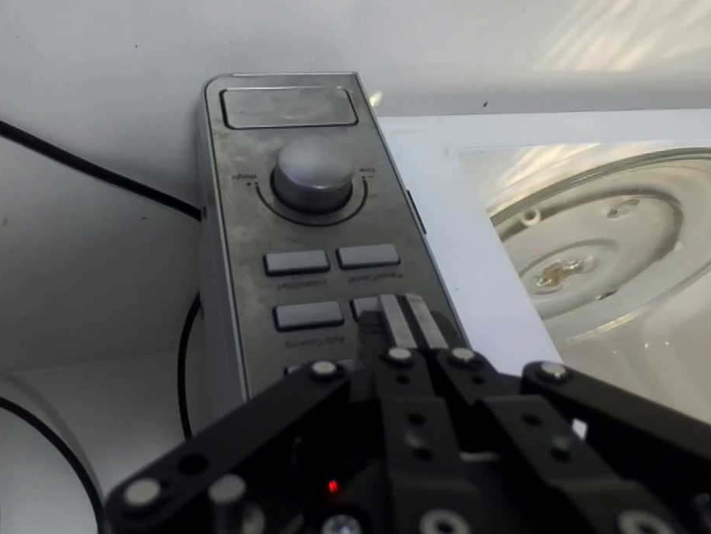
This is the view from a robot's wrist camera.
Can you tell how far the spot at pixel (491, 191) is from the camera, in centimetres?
32.3 cm
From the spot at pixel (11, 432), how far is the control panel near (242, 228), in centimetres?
34.6 cm
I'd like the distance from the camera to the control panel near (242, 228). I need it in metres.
0.193 m
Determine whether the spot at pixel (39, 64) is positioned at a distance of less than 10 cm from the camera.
nope
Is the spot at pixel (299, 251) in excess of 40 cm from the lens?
nope
